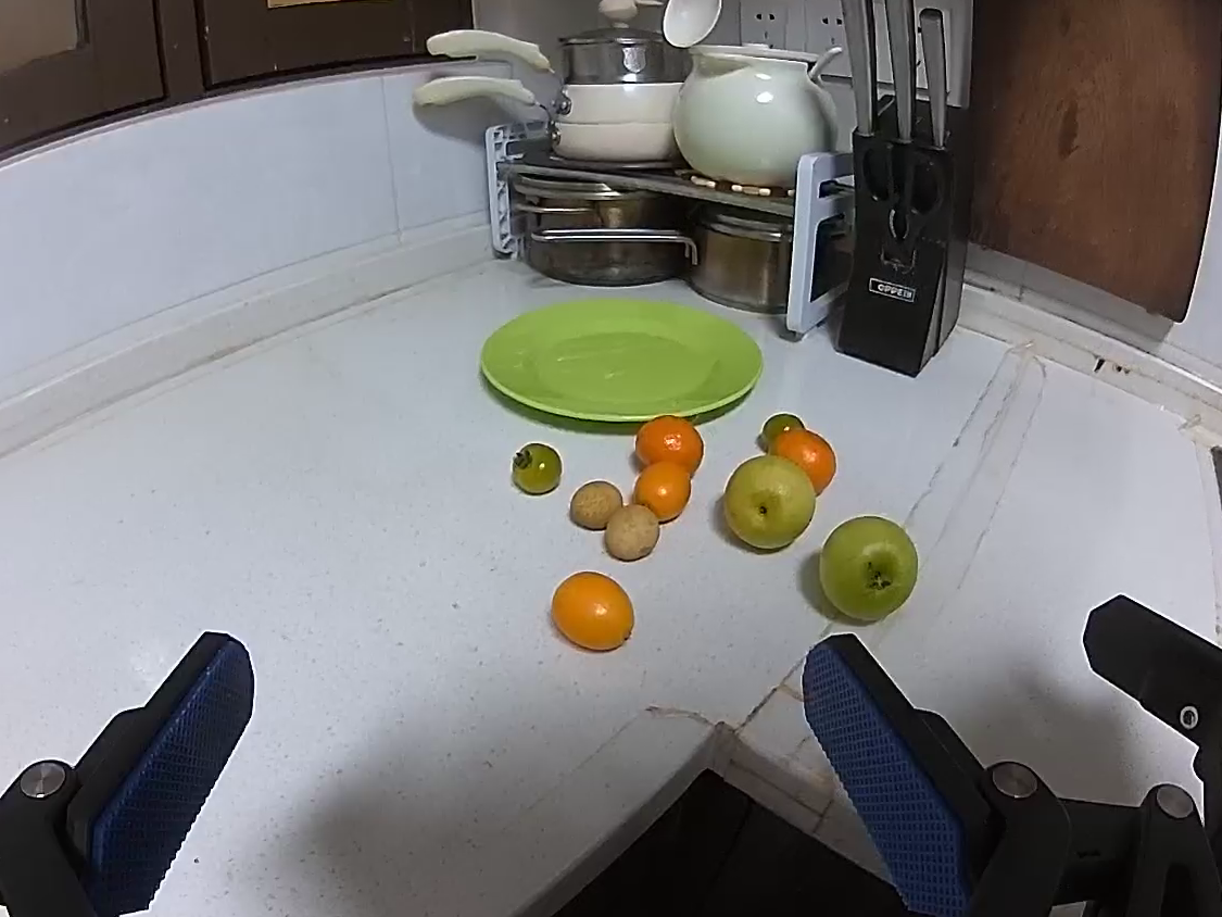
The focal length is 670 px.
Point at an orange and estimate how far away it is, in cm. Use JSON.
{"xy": [592, 611], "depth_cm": 28.7}
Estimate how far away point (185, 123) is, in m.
0.514
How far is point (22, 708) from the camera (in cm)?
25.9
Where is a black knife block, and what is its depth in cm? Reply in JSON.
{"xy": [912, 189], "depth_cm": 42.8}
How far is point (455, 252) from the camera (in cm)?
77.4
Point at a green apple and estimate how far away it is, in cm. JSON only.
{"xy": [767, 502], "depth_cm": 32.6}
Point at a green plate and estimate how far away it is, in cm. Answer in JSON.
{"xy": [592, 361], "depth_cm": 54.3}
